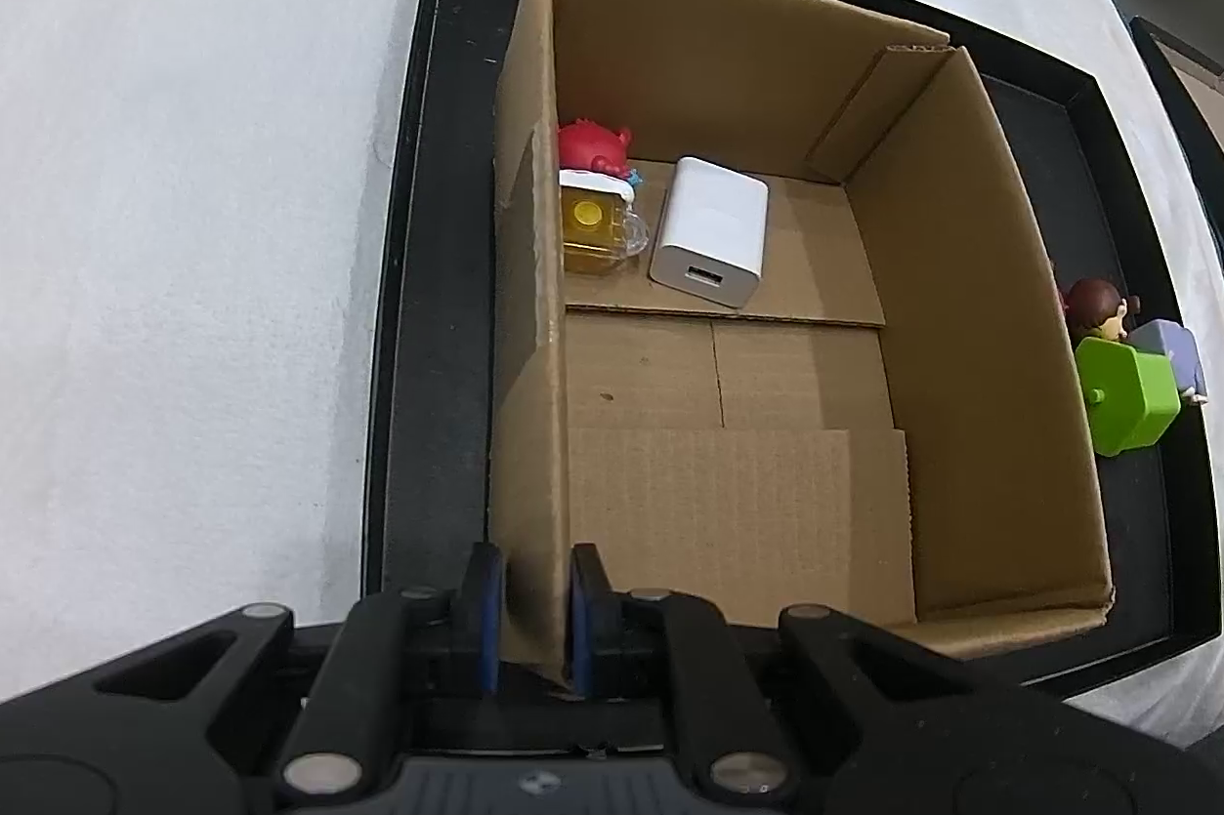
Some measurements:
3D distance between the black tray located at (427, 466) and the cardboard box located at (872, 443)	0.16 metres
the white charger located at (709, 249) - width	0.04 metres
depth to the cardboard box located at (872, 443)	0.25 metres
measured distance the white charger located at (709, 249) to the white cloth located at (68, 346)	0.24 metres
